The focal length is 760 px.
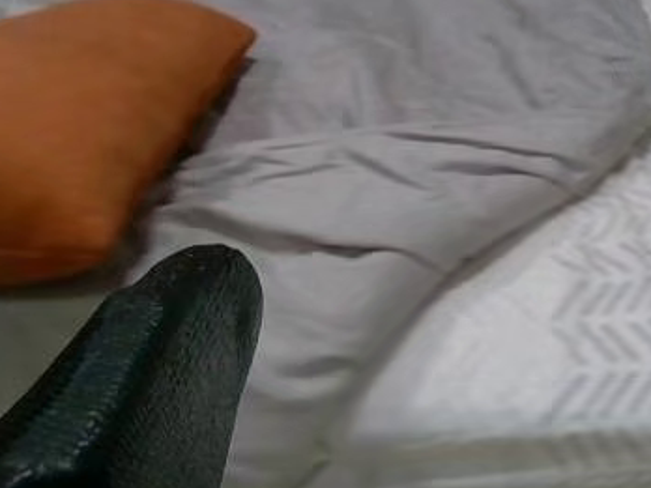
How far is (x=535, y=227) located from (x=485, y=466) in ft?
0.587

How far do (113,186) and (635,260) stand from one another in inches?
13.13

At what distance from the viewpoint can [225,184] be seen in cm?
54.9

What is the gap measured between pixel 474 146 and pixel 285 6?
43.7 centimetres

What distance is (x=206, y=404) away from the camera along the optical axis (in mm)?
85

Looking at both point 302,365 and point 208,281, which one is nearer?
point 208,281

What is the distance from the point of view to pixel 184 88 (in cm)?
58.7

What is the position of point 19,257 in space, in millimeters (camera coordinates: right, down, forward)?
(-147, 6, 392)

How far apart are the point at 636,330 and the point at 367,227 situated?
0.179 meters

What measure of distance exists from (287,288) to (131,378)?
38.1 cm

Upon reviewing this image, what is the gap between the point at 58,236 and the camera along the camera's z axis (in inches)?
15.36

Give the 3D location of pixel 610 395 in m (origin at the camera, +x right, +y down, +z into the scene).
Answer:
(0.165, 0.088, 0.423)

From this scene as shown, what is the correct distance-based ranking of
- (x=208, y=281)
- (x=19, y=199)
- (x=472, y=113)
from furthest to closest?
(x=472, y=113) > (x=19, y=199) > (x=208, y=281)

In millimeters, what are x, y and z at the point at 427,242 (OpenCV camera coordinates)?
(65, -1, 473)

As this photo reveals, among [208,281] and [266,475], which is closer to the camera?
[208,281]

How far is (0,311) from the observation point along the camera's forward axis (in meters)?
0.477

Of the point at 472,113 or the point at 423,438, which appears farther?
the point at 472,113

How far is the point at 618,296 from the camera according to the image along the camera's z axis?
47.0 cm

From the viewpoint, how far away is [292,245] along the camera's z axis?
478 mm

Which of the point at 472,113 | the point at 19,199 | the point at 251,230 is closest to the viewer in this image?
the point at 19,199

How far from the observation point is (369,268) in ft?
1.499

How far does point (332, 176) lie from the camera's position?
0.532m

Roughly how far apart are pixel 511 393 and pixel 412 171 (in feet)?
0.570
